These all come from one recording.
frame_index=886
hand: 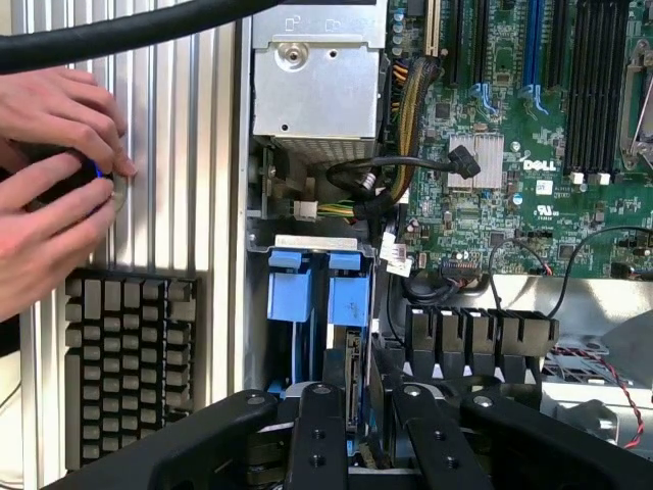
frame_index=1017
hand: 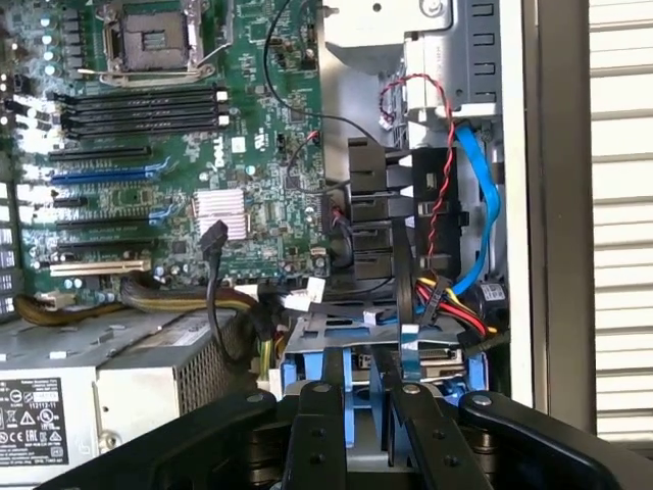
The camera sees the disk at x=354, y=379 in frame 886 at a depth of 22.5 centimeters.
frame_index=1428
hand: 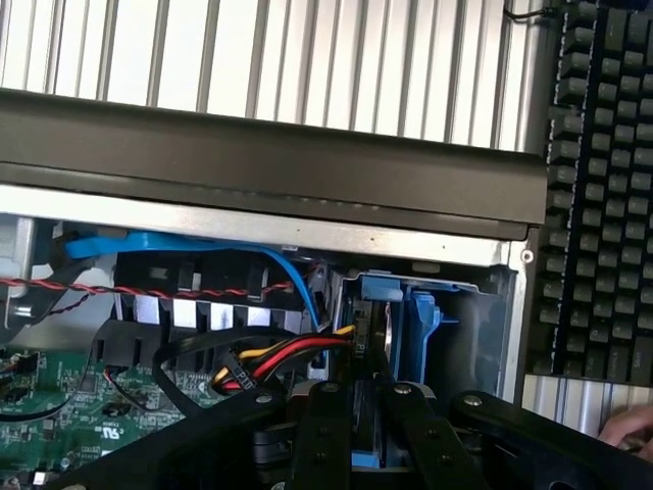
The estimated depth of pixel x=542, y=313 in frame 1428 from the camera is 29.7 centimeters.
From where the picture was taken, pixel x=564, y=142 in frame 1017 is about 20.0 centimeters away.
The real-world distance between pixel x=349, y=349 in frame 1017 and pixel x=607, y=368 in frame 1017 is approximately 31.1 centimeters.
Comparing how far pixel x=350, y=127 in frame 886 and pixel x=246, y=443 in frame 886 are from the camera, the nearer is pixel x=246, y=443 in frame 886.
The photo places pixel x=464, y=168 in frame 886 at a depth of 28.2 centimeters.
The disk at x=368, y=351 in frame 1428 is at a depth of 17.3 centimeters.
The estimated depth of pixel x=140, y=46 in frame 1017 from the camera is 35.4 centimeters.
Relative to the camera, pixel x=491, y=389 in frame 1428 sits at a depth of 17.4 centimeters.
